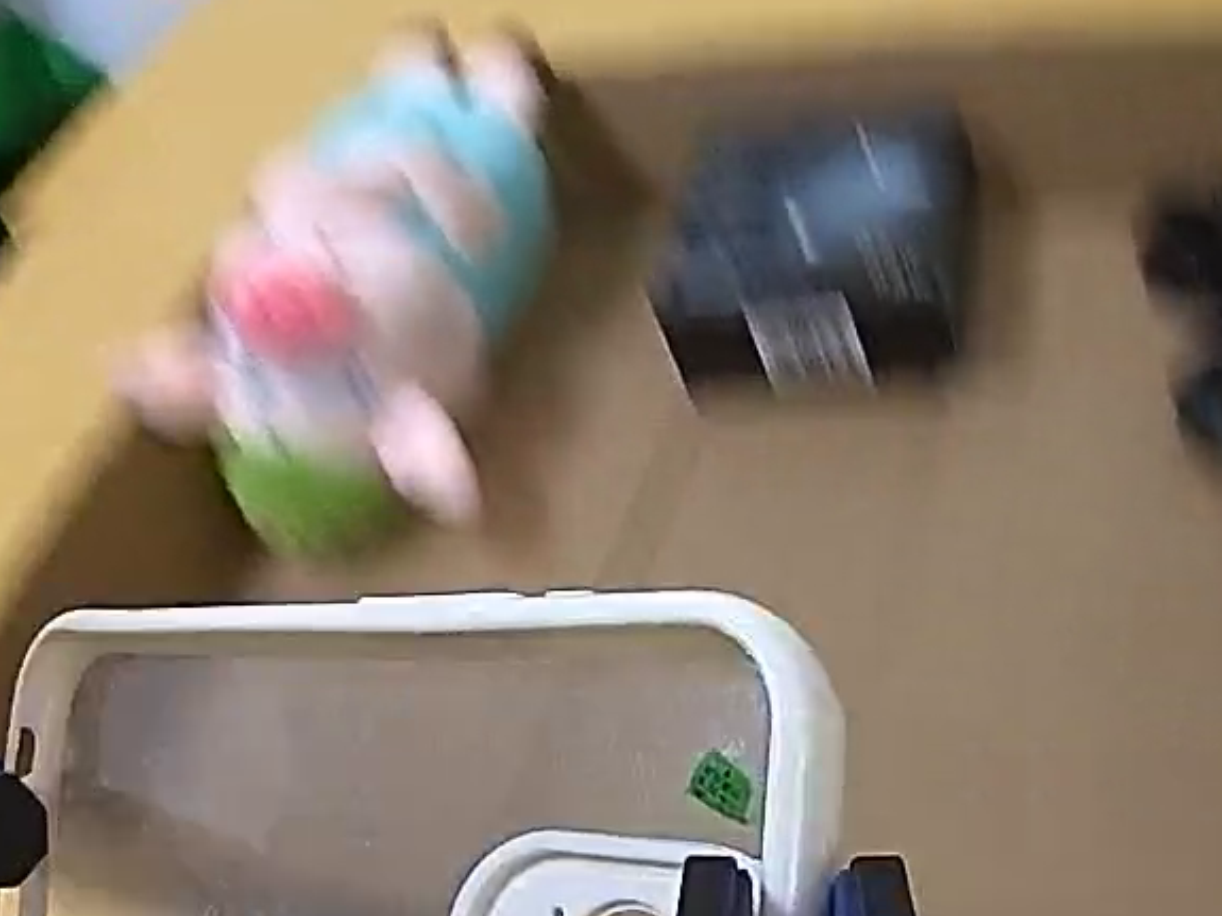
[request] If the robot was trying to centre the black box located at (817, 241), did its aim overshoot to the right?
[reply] no
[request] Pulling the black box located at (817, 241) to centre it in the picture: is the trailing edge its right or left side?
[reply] right
